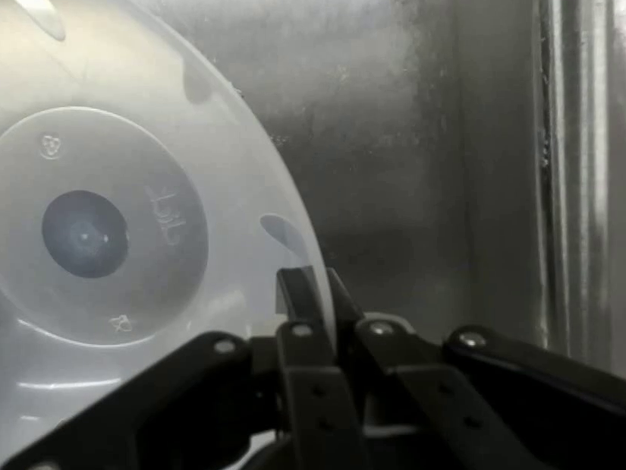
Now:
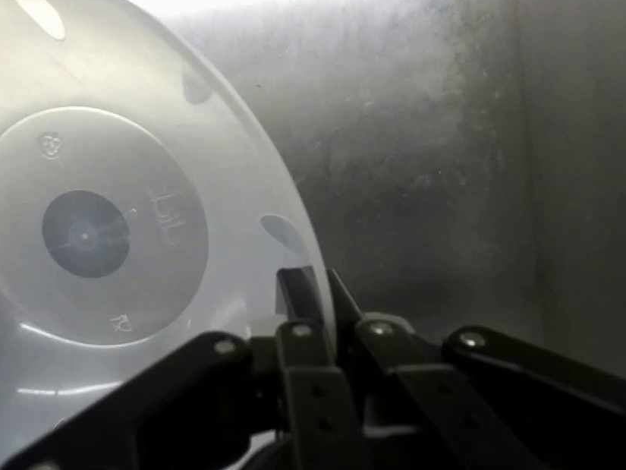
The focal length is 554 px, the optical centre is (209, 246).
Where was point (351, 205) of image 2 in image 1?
[328, 159]
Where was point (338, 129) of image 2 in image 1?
[320, 97]
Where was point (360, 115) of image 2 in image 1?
[337, 86]
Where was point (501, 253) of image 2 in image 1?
[444, 200]
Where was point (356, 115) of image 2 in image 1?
[334, 85]
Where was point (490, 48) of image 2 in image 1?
[440, 35]
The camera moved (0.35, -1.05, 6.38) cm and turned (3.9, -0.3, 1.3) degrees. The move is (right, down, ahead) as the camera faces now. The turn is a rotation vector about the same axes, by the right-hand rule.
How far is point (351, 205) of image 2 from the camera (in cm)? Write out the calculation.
In image 1: (328, 159)
Lens distortion: small
Without the rotation = (328, 159) rotated by (-3.9, 0.3, -1.3) degrees = (328, 195)
Parallax in x = 328 - 351 = -23 px
Pixels from centre = 328 - 209 = 119 px
Depth = (focal length * move right - pixels from centre * move ahead) / parallax = (554 * 0.35 - 119 * 6.38) / (-23) = (193.9 - 759.22) / (-23) = -565.32 / (-23) = 24.6 cm
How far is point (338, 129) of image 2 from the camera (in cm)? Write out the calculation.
In image 1: (320, 97)
Lens distortion: small
Without the rotation = (320, 97) rotated by (-3.9, 0.3, -1.3) degrees = (318, 134)
Parallax in x = 318 - 338 = -20 px
Pixels from centre = 318 - 209 = 109 px
Depth = (focal length * move right - pixels from centre * move ahead) / parallax = (554 * 0.35 - 109 * 6.38) / (-20) = (193.9 - 695.42) / (-20) = -501.52 / (-20) = 25.1 cm
